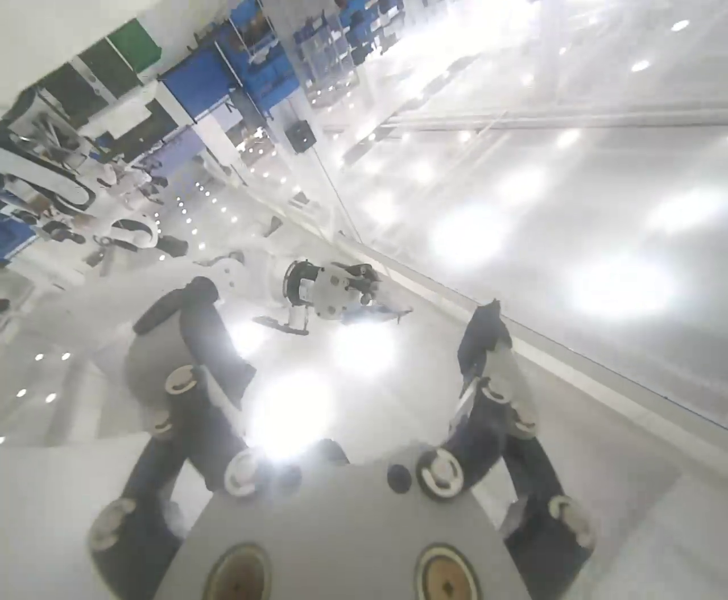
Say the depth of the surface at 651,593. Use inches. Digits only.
51.5
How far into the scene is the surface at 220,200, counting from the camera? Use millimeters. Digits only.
7021
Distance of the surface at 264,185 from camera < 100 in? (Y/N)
N
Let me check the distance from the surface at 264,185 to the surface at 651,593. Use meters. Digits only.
8.004
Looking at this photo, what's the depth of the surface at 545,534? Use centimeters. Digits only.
6.4
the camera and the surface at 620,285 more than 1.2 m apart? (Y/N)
Y
